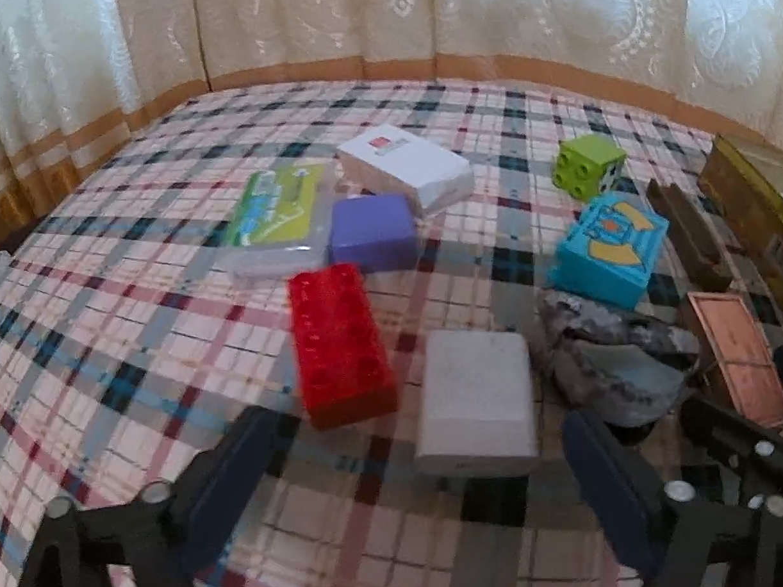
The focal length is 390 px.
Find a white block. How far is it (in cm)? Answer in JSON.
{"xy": [477, 427], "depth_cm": 11.3}
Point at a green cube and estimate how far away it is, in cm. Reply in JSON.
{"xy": [587, 167], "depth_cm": 21.2}
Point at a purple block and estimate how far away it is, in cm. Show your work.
Position in the image: (373, 228)
Opposite edges: (331, 235), (416, 230)
Size in pixels = sqrt((416 - 331)^2 + (235 - 230)^2) = 85 px
Real size: about 3.9 cm
Distance = focal length * real size / size in pixels = 390 * 3.9 / 85 = 17.9 cm
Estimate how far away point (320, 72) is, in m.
0.404
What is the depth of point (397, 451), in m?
0.129
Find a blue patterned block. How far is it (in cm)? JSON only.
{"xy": [608, 254], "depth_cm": 15.0}
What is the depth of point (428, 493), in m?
0.118
